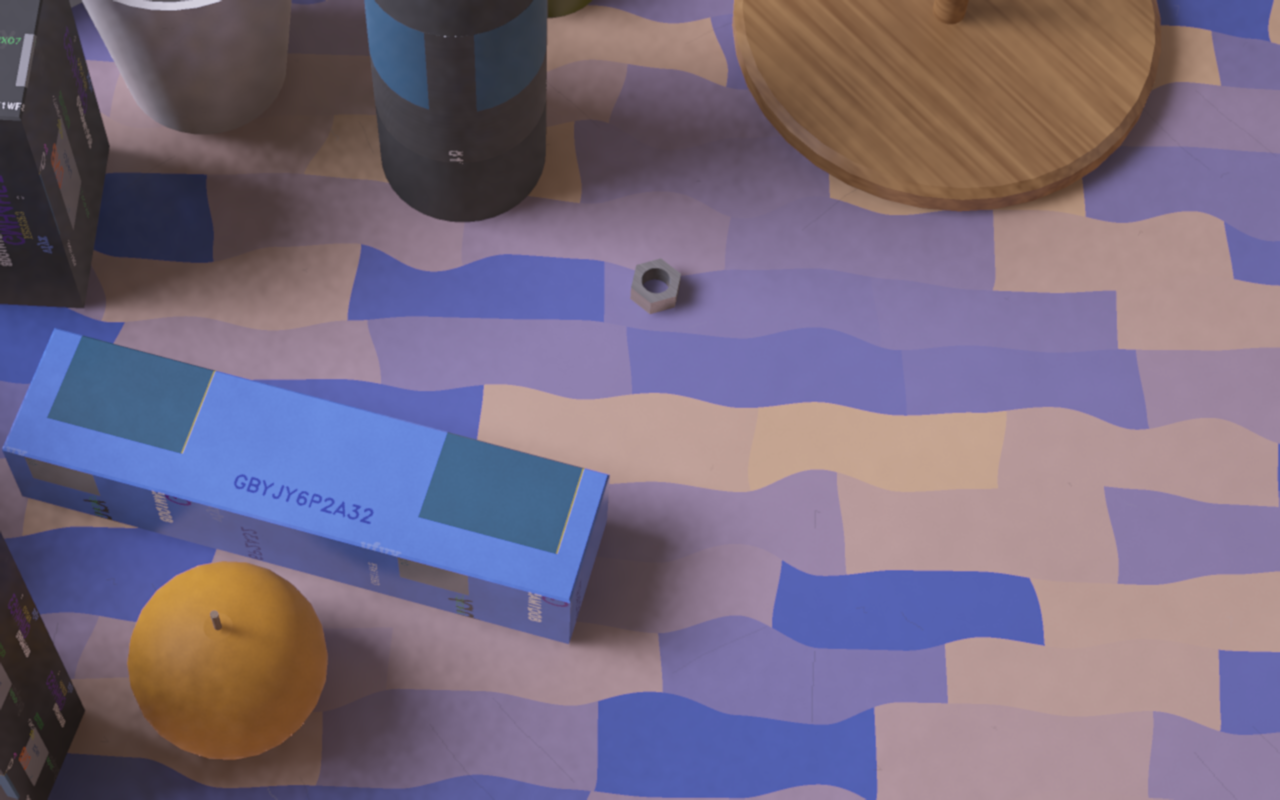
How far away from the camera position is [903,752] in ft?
2.66

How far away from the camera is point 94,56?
3.016ft

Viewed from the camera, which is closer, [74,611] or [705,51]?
[74,611]

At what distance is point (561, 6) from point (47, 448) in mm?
260

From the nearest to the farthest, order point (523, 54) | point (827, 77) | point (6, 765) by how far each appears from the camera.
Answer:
point (6, 765) < point (523, 54) < point (827, 77)

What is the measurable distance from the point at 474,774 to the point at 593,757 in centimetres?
3.9

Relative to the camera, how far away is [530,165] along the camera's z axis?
0.88m

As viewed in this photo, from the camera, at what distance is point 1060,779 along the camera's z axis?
80.9 centimetres

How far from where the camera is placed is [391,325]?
874 millimetres

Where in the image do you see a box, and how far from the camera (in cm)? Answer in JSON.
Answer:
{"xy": [309, 484], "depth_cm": 80.4}

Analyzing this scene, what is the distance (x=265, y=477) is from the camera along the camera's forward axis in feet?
2.64

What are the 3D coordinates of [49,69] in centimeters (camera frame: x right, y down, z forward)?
(-18.9, -10.6, 79.9)

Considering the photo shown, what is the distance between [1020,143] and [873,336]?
0.301 ft

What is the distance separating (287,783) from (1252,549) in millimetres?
332

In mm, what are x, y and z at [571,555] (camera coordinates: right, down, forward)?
(-22, 50, 796)

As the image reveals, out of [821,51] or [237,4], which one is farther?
[821,51]

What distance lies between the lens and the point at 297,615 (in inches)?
30.44

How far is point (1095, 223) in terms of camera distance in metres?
0.90
